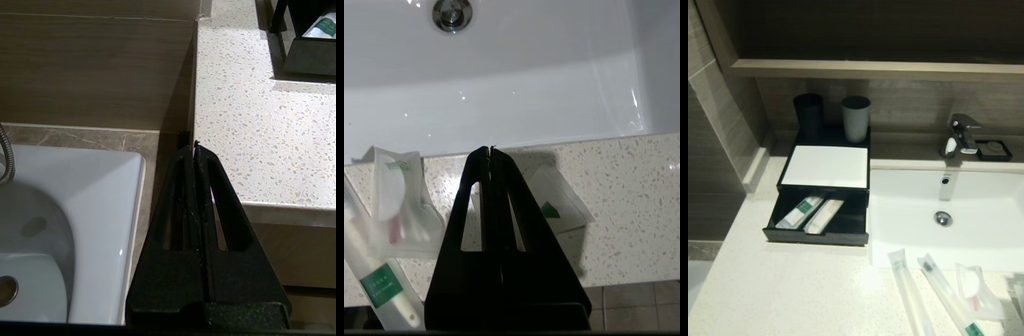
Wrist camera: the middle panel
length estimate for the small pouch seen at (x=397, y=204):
94mm
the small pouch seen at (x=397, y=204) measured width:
55mm
